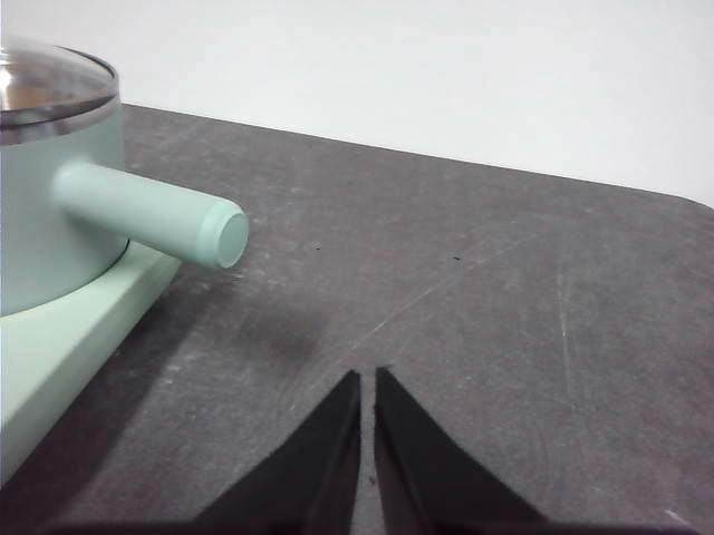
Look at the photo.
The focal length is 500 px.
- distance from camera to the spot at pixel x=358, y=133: 710 millimeters
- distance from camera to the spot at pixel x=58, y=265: 241 millimeters
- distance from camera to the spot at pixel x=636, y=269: 496 millimeters
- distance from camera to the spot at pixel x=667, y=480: 277 millimeters
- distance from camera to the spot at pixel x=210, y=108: 715 millimeters
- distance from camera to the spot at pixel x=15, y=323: 228 millimeters
